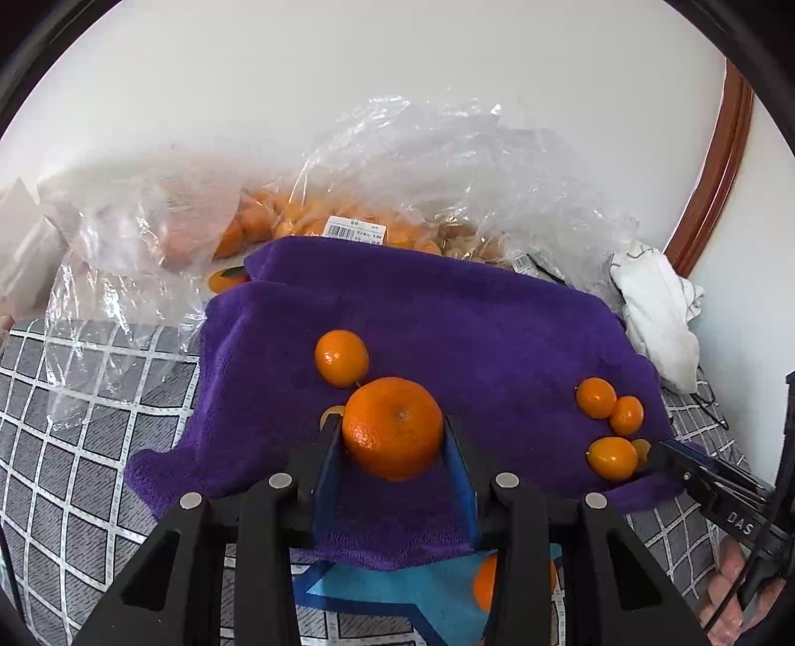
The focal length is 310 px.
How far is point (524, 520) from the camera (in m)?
0.060
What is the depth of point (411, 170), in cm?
28.3
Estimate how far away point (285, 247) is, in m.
0.212
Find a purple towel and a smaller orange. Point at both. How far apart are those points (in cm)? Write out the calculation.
Purple towel: at (447, 323), depth ≈ 24.2 cm
Smaller orange: at (342, 358), depth ≈ 16.7 cm
Difference in the image plane ≈ 7.6 cm
Depth difference = 24.2 - 16.7 = 7.5 cm
Total distance = √(difference in the image plane² + depth difference²) = √(7.6² + 7.5²) = 10.7 cm
